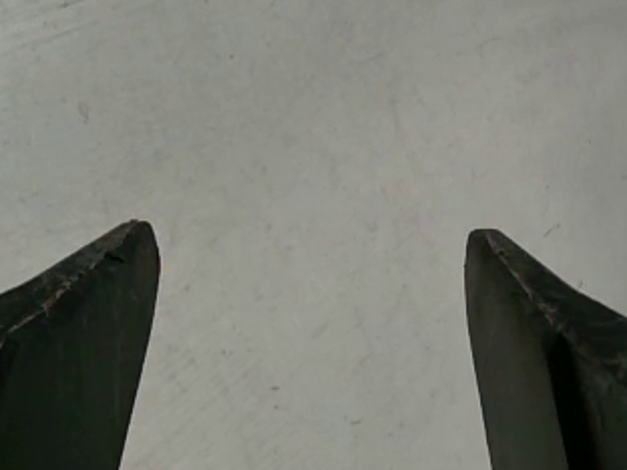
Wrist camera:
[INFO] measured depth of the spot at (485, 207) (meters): 0.471
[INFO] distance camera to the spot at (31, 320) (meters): 0.098
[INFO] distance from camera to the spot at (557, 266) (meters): 0.524
